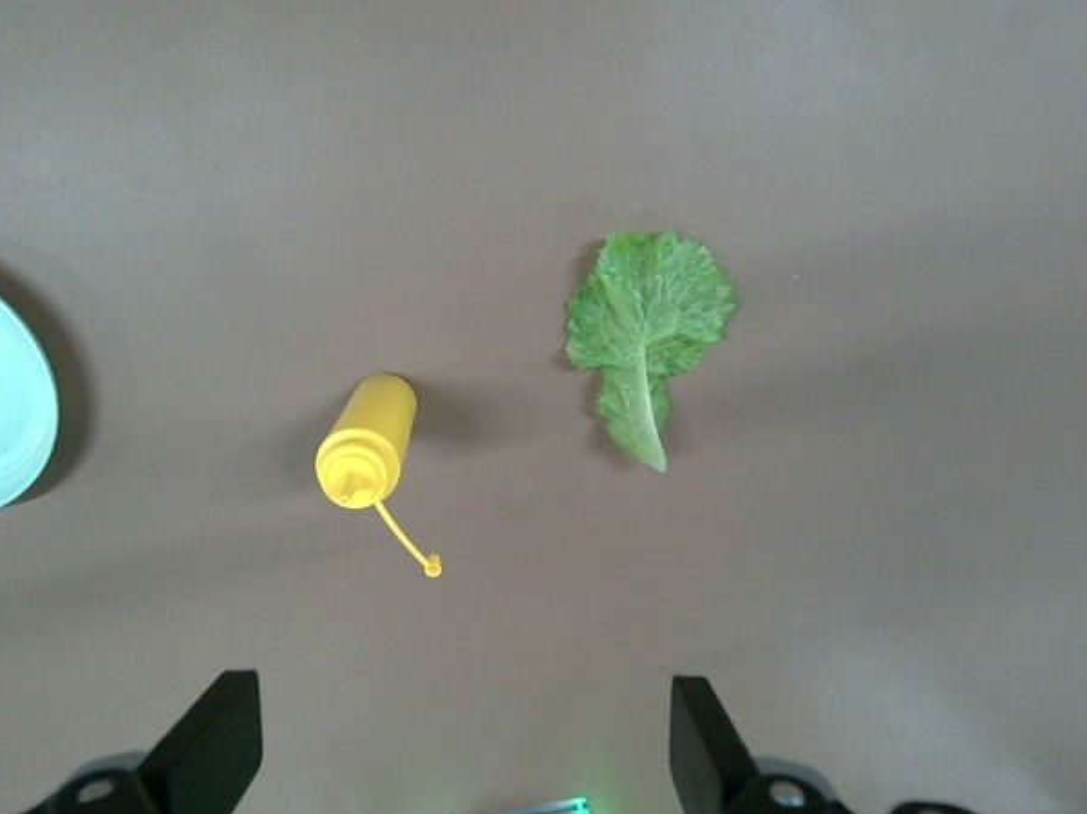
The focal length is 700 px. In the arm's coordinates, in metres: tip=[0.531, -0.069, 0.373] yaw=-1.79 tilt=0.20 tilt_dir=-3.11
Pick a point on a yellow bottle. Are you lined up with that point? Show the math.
Yellow bottle: at (362, 451)
Where the gripper would land: (471, 362)
Offset right in the picture ≈ -0.060 m
Offset up in the picture ≈ -0.017 m
Picture right, in the arm's axes = (cos(yaw), sin(yaw)) = (cos(-1.79), sin(-1.79)) = (-0.217, -0.976)
Picture up, in the arm's axes = (-sin(yaw), cos(yaw)) = (0.976, -0.217)
Move = offset right * picture right + offset up * picture up = -0.060 * (-0.217, -0.976) + (-0.017) * (0.976, -0.217) = (-0.004, 0.062) m
Goal = tip + move = (0.531, -0.069) + (-0.004, 0.062) = (0.527, -0.007) m
Distance to move = sqrt((-0.004)^2 + 0.062^2) = 0.062 m
Lined up (within 0.02 m)? 0.062 >= 0.02, so no
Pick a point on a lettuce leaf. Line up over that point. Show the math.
Lettuce leaf: at (652, 306)
Where the gripper would land: (471, 362)
Offset right in the picture ≈ 0.129 m
Offset up in the picture ≈ 0.043 m
Picture right, in the arm's axes = (cos(yaw), sin(yaw)) = (cos(-1.79), sin(-1.79)) = (-0.217, -0.976)
Picture up, in the arm's axes = (-sin(yaw), cos(yaw)) = (0.976, -0.217)
Move = offset right * picture right + offset up * picture up = 0.129 * (-0.217, -0.976) + 0.043 * (0.976, -0.217) = (0.014, -0.135) m
Goal = tip + move = (0.531, -0.069) + (0.014, -0.135) = (0.545, -0.204) m
Distance to move = sqrt(0.014^2 + (-0.135)^2) = 0.136 m
Lined up to begin with (within 0.02 m)? 0.136 >= 0.02, so no
